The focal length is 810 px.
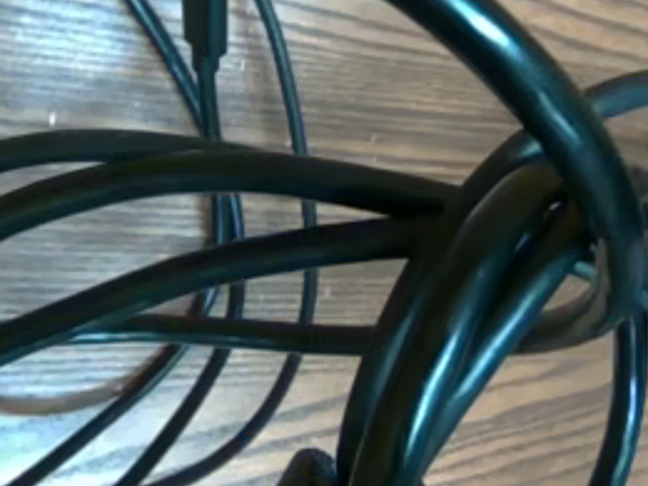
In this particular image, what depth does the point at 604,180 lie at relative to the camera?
78 mm

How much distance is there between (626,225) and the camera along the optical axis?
0.267 ft

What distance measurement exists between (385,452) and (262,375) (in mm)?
186

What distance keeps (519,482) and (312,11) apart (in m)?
0.20

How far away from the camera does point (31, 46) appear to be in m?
0.21

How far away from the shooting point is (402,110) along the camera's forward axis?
25.3 cm

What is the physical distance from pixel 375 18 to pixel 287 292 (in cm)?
8.9

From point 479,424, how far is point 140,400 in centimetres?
12.7

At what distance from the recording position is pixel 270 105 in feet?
0.78

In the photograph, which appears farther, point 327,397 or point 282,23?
point 327,397

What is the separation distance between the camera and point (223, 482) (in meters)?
0.26

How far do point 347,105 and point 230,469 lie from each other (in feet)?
0.40

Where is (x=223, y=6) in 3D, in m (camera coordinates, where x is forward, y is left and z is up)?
(0.222, 0.028, 0.065)

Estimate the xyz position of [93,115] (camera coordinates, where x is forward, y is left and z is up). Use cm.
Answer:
(21.8, 6.1, 3.4)

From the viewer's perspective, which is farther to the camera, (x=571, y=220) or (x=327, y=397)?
(x=327, y=397)

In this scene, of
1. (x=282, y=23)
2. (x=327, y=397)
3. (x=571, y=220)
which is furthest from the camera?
(x=327, y=397)

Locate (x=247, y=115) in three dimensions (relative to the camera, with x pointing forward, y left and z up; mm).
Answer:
(235, 22, 37)

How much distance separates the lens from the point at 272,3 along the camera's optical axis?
229mm

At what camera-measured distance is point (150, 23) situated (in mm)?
215

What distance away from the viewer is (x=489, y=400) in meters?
0.30

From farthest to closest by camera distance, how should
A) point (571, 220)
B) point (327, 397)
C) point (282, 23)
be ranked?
point (327, 397) > point (282, 23) > point (571, 220)

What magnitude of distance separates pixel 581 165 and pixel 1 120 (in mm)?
172
